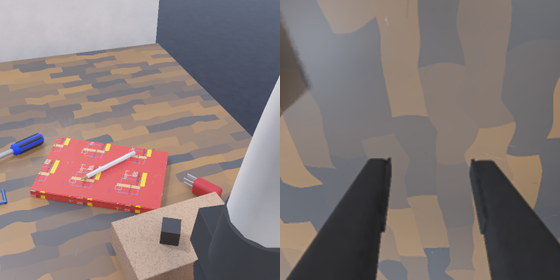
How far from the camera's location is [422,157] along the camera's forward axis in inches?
7.80

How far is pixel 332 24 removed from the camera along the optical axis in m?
0.128

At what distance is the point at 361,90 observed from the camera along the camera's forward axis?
15.8 cm

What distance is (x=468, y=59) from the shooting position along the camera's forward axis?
0.461 ft
